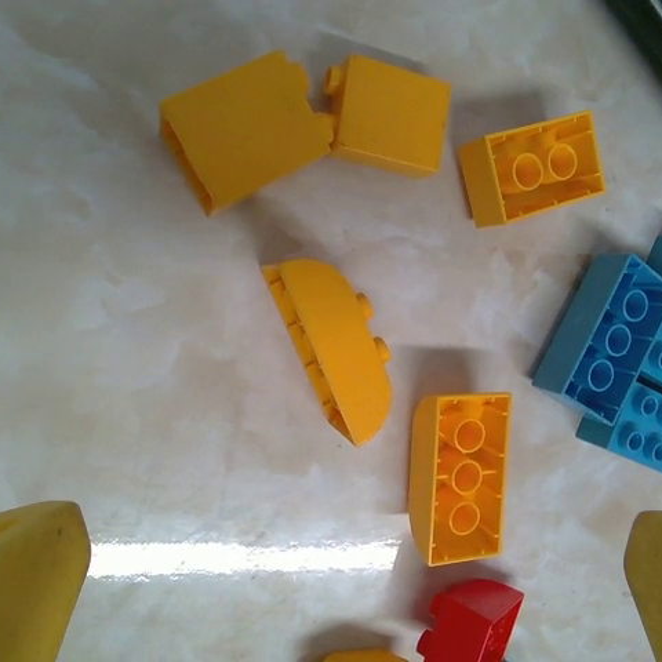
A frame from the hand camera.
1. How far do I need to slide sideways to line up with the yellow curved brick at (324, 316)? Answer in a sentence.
Compared with the fingertips, the yellow curved brick at (324, 316) sits off to the side by 1.0 cm to the left.
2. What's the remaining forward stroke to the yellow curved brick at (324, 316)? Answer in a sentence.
Moving straight along its axis, the tool tip reaches the level of the yellow curved brick at (324, 316) after 8.3 cm.
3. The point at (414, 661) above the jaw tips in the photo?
No.
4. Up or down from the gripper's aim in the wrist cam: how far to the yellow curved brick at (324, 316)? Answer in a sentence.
The up/down move of the end effector in its own frame that lines it up with the yellow curved brick at (324, 316) is 0.4 cm up.
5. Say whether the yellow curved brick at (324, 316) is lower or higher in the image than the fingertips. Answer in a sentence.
In the image, the yellow curved brick at (324, 316) appears higher than the fingertips.
